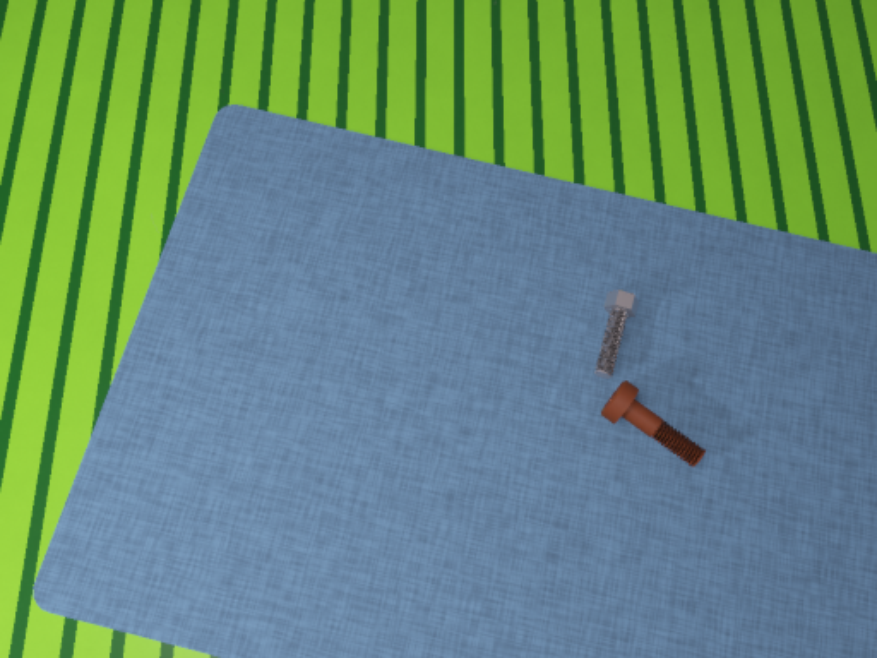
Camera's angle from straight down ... 18°
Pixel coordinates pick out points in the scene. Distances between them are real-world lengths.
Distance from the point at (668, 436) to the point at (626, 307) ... 7.2 cm
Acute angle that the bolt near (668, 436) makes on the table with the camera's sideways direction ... 37°
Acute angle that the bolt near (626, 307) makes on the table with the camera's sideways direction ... 72°
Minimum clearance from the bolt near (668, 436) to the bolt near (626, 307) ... 0.6 cm
